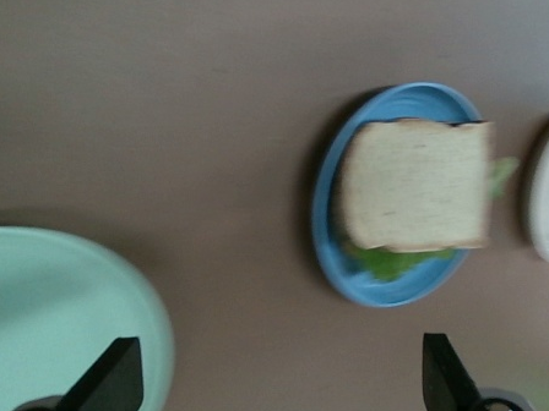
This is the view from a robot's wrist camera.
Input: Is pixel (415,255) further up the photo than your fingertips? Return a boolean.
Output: true
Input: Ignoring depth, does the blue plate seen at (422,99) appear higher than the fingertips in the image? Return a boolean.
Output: true
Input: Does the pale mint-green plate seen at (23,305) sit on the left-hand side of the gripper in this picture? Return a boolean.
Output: true
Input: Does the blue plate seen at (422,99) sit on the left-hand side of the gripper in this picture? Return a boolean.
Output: false
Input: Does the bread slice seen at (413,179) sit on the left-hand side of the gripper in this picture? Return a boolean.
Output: false
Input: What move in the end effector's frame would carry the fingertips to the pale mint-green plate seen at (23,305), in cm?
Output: left: 15.9 cm, down: 2.8 cm, forward: 10.7 cm
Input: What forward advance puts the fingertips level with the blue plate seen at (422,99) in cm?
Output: ~25.9 cm
